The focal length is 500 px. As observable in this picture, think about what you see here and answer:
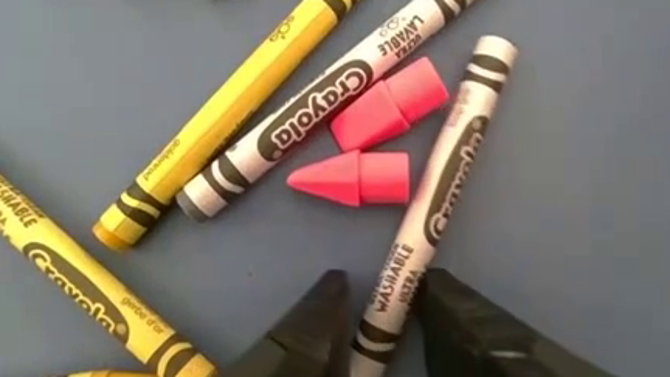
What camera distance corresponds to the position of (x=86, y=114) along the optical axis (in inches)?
4.45

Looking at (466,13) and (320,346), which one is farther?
(466,13)

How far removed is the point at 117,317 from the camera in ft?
0.334

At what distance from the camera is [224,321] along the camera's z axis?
0.353 ft

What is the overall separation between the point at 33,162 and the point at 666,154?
0.139 m

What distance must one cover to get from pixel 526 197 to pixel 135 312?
0.086 metres

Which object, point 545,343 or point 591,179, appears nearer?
point 545,343

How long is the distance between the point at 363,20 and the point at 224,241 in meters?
0.057

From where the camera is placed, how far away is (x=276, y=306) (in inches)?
4.24

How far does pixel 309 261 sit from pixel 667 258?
78mm

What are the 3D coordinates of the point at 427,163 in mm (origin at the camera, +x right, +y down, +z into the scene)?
(20, -5, 108)

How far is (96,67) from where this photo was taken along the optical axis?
0.114 m

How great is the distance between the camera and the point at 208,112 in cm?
10.7

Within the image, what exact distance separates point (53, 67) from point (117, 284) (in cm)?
5.1

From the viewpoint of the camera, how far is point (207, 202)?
107 mm

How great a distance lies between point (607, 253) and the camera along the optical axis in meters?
0.108

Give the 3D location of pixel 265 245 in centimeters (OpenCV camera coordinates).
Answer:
(-1.5, 1.2, 10.9)

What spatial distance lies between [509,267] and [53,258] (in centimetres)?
9.5

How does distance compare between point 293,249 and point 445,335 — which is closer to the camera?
point 445,335

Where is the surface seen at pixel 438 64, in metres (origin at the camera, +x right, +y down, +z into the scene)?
(0.023, -0.027, 0.113)

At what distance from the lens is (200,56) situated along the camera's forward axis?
11.4 centimetres
